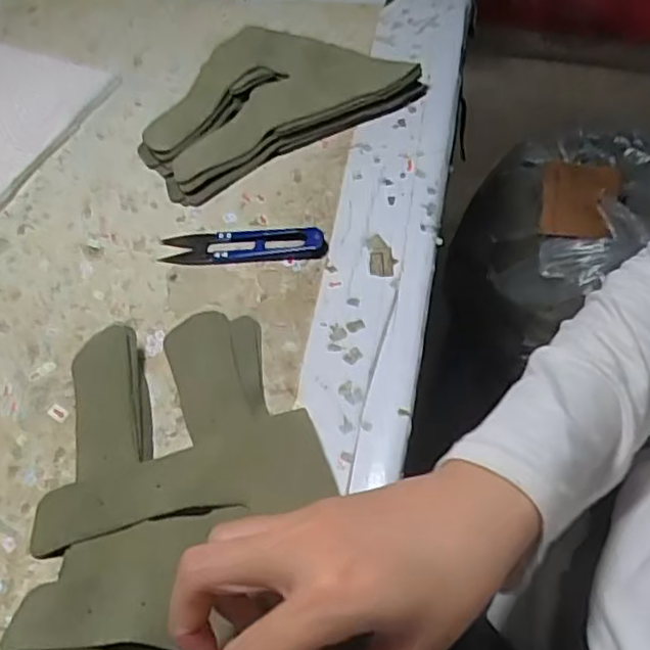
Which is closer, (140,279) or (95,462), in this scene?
(95,462)

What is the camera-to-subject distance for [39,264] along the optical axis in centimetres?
42.3

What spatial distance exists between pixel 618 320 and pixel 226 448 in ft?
0.698

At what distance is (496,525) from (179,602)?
0.392 ft

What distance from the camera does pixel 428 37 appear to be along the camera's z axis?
522 mm

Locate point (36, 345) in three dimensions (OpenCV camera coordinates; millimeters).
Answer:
(-169, 12, 389)

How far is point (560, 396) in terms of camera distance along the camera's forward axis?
0.303 m

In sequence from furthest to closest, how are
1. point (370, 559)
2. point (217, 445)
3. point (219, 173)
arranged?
1. point (219, 173)
2. point (217, 445)
3. point (370, 559)

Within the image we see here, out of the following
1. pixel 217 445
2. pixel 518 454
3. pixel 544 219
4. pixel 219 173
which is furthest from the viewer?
pixel 544 219

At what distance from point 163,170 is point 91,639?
29.9 cm

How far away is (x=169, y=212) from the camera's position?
442mm

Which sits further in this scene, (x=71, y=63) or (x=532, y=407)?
(x=71, y=63)

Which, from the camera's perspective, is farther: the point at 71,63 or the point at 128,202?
the point at 71,63

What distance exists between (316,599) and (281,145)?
0.319m

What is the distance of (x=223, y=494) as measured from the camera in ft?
1.041

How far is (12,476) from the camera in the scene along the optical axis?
0.344 meters

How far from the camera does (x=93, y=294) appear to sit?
16.01 inches

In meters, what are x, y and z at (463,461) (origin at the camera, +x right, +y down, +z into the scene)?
(0.057, 0.057, 0.275)

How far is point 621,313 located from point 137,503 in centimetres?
26.5

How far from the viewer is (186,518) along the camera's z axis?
31.4 cm

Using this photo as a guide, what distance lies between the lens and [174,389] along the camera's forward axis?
365 millimetres

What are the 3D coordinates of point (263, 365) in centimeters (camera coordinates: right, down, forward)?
(-3.5, 2.3, 37.0)

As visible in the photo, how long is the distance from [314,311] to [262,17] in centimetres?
32.3
